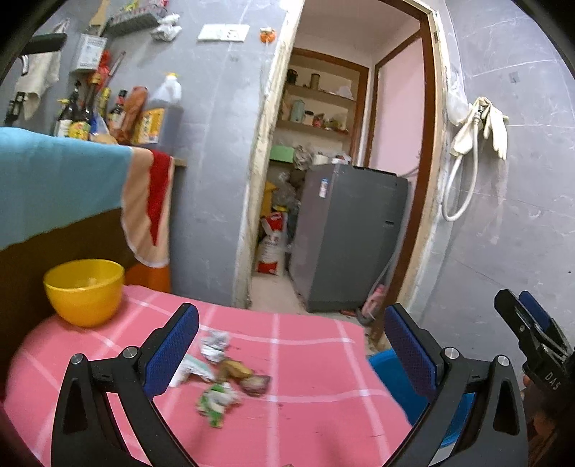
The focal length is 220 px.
distance camera the table located at 306,406
(a) 0.40 m (b) 0.09 m (c) 0.19 m
c
distance from camera to the spot at pixel 253,423?
(a) 0.27 m (b) 0.16 m
b
dist the table located at 306,406 to the spot at pixel 344,359?
(a) 0.05 m (b) 0.09 m
b
I want to know how far the spot at pixel 344,359 is from the camera.
(a) 0.15 m (b) 0.08 m (c) 0.25 m
c
